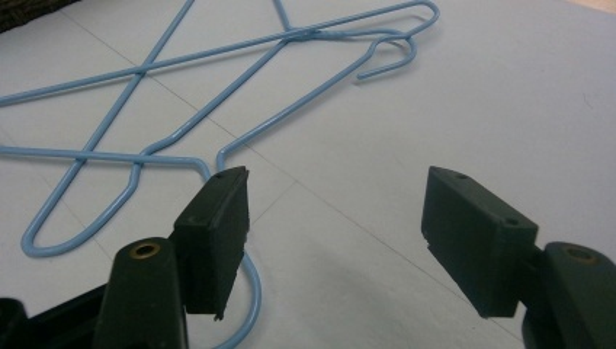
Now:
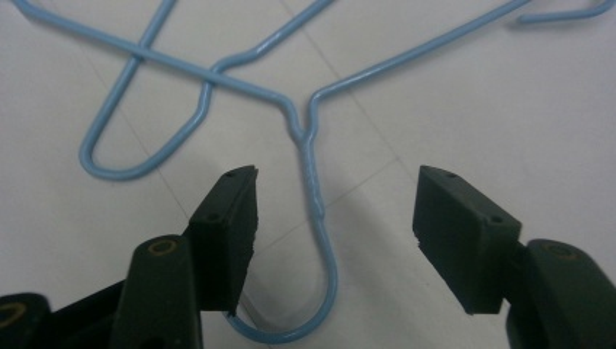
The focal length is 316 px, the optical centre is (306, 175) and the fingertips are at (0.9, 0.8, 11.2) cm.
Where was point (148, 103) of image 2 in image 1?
[88, 190]
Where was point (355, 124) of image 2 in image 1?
[256, 166]
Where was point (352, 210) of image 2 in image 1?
[267, 227]
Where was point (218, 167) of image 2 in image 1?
[148, 225]
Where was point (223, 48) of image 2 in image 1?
[148, 141]
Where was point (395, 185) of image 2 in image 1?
[301, 201]
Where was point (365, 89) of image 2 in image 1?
[260, 142]
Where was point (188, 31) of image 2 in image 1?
[121, 136]
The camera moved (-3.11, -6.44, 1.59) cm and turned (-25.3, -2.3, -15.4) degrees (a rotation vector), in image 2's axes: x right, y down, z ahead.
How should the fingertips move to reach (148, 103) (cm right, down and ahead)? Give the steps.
Match in image 1: (88, 190)
Lens distortion: small
Without the rotation = (88, 190) rotated by (25.3, 2.3, 15.4) degrees = (105, -19)
Shift in y = -19 - 103 = -122 px
Pixels from centre = -19 - 175 = -194 px
Depth = (focal length · move down - pixels from centre · move ahead) / shift = (316 · (-6.44) - (-194) · 1.59) / (-122) = (-2035.04 - (-308.46)) / (-122) = -1726.58 / (-122) = 14.2 cm
Right of the camera = (x - centre x) · depth / focal length = (148 - 306) · 14.2 / 316 = -7.1 cm
Down from the camera = (y - centre y) · depth / focal length = (103 - 175) · 14.2 / 316 = -3.2 cm
From the fingertips = (right, down, depth) - fingertips = (-7.1, -3.2, 14.2) - (0.9, 0.8, 11.2) = (-8.0, -4.0, 3.0) cm
If I closed now, would that point be between the fingertips? no
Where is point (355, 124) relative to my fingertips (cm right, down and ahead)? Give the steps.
Match in image 1: (256, 166)
Lens distortion: small
Without the rotation = (256, 166) rotated by (25.3, 2.3, 15.4) degrees = (289, 3)
Shift in y = 3 - 124 = -121 px
Pixels from centre = 3 - 175 = -172 px
Depth = (focal length · move down - pixels from centre · move ahead) / shift = (316 · (-6.44) - (-172) · 1.59) / (-121) = (-2035.04 - (-273.48)) / (-121) = -1761.56 / (-121) = 14.6 cm
Right of the camera = (x - centre x) · depth / focal length = (355 - 306) · 14.6 / 316 = 2.3 cm
Down from the camera = (y - centre y) · depth / focal length = (124 - 175) · 14.6 / 316 = -2.4 cm
From the fingertips = (right, down, depth) - fingertips = (2.3, -2.4, 14.6) - (0.9, 0.8, 11.2) = (1.4, -3.2, 3.4) cm
If I closed now, would that point be between the fingertips? no
